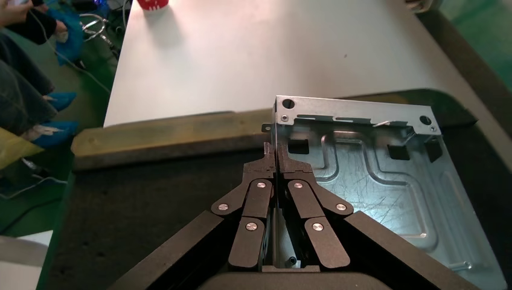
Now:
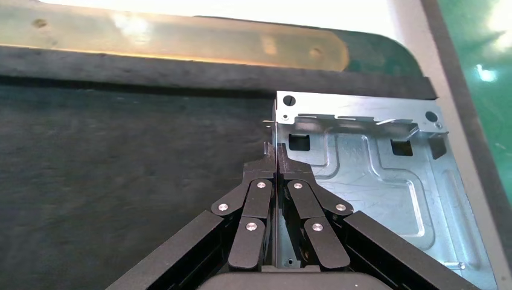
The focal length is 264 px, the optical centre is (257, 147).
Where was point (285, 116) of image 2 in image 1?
moved
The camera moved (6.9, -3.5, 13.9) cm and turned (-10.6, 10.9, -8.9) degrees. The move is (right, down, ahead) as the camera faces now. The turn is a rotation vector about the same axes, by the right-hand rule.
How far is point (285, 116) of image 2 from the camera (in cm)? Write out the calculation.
In image 1: it moved, so can't triangulate
Depth ~ 16.5 cm
